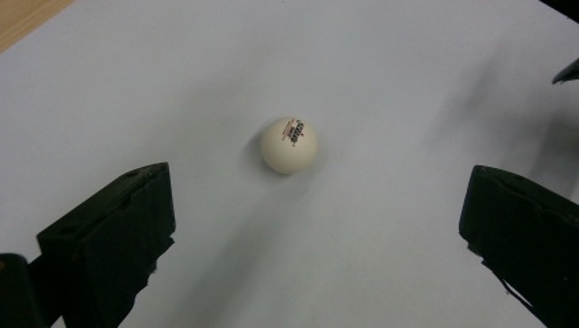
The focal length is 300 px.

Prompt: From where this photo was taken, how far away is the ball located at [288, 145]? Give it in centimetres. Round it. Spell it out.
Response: nineteen centimetres

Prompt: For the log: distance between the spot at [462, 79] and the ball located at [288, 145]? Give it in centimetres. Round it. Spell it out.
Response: nineteen centimetres

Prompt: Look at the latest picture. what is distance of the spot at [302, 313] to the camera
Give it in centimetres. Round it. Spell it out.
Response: twenty centimetres

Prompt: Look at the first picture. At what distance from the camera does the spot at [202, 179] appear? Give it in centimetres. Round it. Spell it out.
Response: twenty-one centimetres

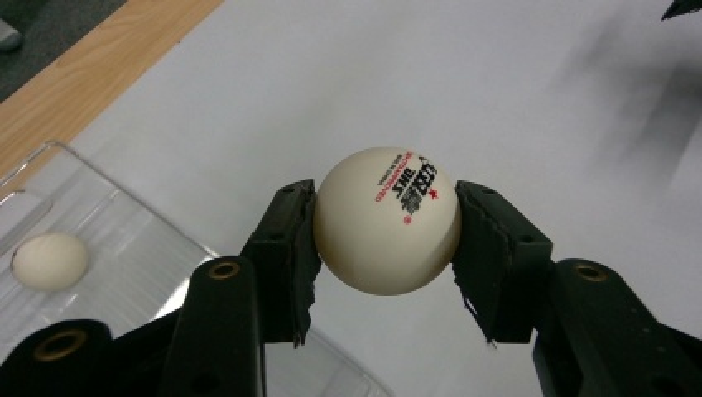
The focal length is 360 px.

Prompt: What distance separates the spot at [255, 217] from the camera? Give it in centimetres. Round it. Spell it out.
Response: twenty-eight centimetres

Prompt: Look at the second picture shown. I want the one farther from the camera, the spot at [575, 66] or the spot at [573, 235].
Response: the spot at [575, 66]

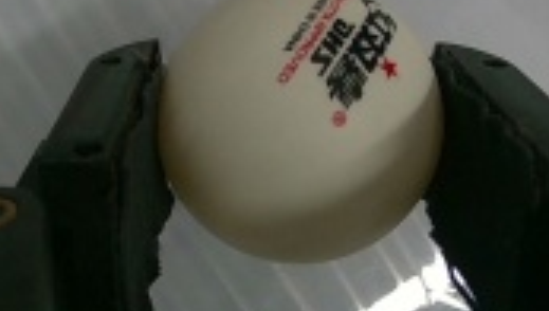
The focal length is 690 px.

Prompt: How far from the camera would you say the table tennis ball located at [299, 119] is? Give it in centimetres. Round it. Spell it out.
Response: eight centimetres

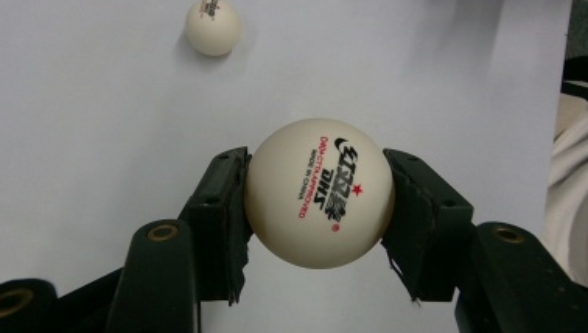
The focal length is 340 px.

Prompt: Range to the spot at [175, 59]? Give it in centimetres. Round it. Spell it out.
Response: twenty-six centimetres

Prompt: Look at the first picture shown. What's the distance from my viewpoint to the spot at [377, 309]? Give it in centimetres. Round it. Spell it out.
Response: twenty centimetres

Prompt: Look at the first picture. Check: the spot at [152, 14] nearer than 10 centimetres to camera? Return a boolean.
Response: false

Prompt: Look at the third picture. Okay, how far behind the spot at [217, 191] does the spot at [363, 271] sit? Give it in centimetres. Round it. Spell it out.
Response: seven centimetres

